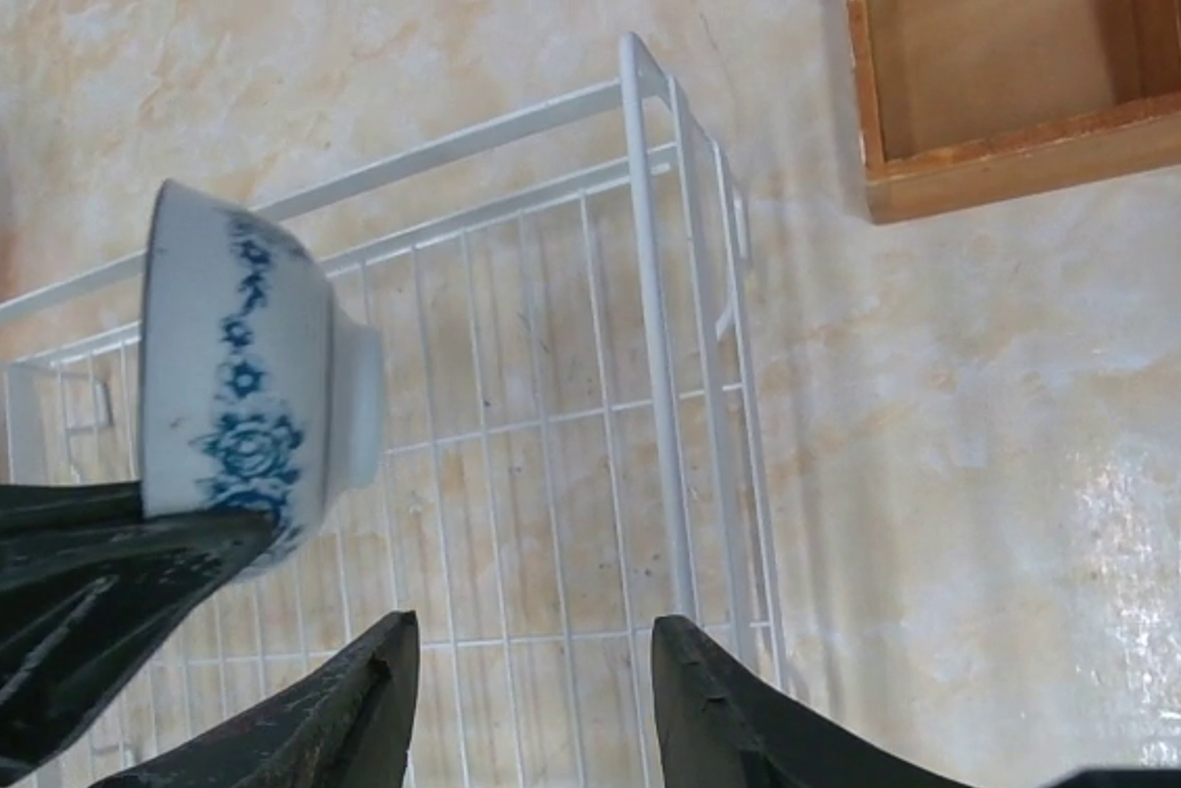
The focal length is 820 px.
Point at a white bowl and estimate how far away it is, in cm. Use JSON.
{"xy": [260, 416], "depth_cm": 19.5}
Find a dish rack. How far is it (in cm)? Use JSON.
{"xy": [567, 494], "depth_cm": 36.9}
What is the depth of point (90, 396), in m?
0.498
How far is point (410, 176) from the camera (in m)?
0.392
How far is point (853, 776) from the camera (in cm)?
7.5
